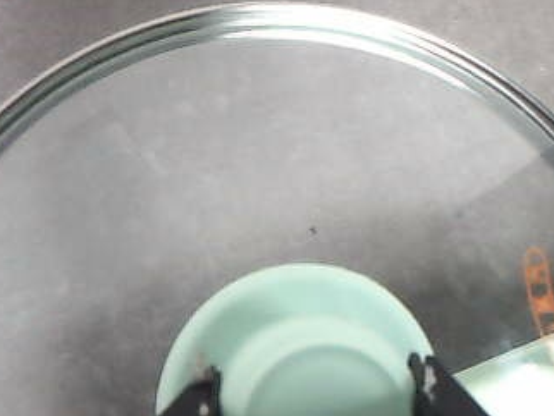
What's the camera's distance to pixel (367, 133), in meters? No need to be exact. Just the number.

0.38

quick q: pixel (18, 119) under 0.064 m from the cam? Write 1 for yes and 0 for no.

0

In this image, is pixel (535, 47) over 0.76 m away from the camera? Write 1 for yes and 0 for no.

0

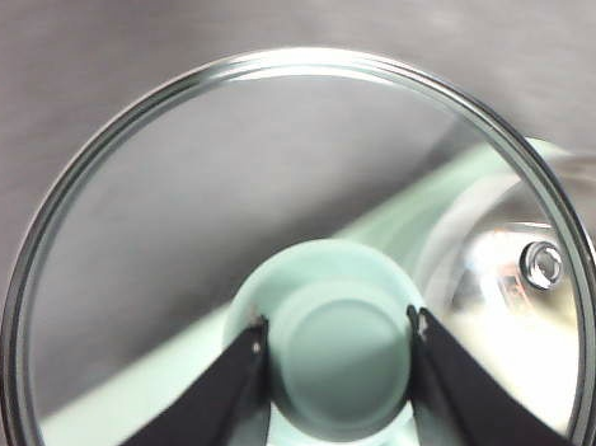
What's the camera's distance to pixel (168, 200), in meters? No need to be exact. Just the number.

0.37

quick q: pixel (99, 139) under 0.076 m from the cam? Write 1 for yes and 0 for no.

0

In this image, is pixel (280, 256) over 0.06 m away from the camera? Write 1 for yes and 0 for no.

1

